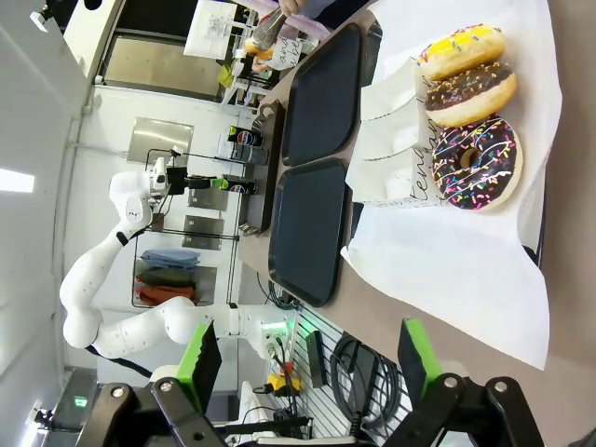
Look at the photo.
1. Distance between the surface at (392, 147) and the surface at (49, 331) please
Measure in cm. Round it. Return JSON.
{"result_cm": 371}
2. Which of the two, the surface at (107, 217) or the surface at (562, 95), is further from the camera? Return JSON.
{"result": "surface at (107, 217)"}
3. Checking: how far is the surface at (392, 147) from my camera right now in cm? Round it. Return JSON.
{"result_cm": 35}
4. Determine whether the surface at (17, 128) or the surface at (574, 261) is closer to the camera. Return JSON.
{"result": "surface at (574, 261)"}
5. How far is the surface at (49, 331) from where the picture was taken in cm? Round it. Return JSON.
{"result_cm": 275}
